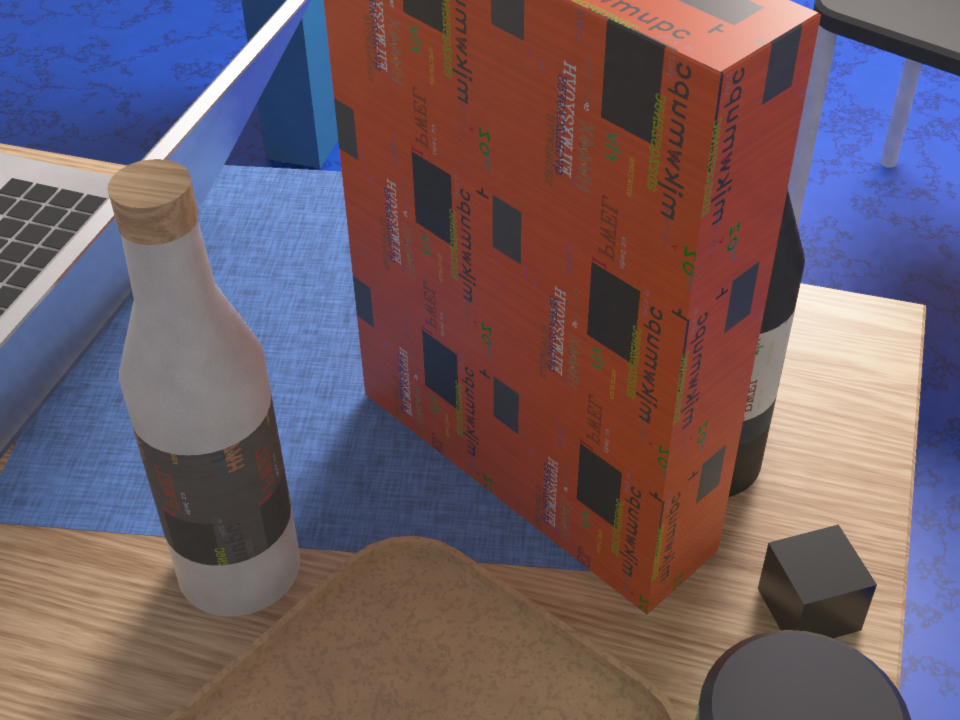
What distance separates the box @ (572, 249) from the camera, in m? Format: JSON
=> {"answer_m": 0.505}
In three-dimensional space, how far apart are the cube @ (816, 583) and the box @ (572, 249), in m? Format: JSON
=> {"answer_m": 0.197}
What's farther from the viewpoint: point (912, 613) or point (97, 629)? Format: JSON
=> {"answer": "point (912, 613)"}
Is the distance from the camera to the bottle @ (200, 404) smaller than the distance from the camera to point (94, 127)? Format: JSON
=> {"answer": true}
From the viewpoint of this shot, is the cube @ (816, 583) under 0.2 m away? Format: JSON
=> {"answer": false}
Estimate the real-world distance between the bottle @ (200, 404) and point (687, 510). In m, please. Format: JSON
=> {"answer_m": 0.220}
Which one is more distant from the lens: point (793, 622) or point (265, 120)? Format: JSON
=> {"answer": "point (265, 120)"}
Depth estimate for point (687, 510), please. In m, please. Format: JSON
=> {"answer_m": 0.574}
